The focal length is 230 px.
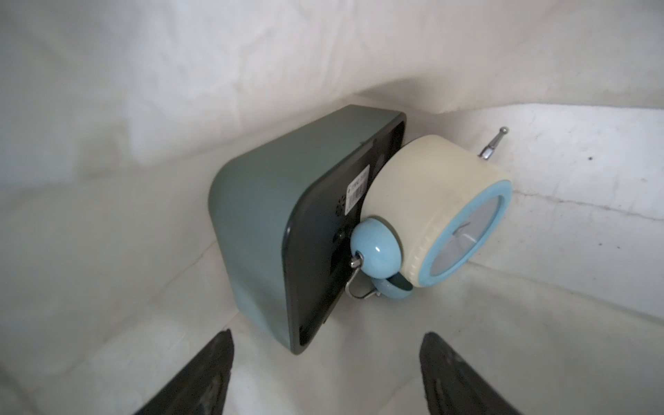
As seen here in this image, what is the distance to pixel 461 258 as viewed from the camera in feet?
0.530

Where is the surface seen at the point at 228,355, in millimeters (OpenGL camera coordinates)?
(-37, -54, -91)

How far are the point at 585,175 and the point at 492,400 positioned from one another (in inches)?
6.50

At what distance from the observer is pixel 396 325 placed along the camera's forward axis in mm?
153

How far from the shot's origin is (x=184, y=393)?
0.065m

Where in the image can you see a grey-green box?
[258, 222]

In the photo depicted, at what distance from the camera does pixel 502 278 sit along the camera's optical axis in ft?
0.504

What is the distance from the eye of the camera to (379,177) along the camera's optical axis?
0.147 metres

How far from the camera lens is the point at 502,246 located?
0.163m

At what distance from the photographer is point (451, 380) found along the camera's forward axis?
0.072 metres

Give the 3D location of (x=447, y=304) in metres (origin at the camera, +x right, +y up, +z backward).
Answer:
(0.082, -0.060, -0.156)

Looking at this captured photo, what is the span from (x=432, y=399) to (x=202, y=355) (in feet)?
0.271

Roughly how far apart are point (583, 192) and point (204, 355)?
22.7 centimetres

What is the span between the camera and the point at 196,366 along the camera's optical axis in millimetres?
74

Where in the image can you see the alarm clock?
(431, 201)
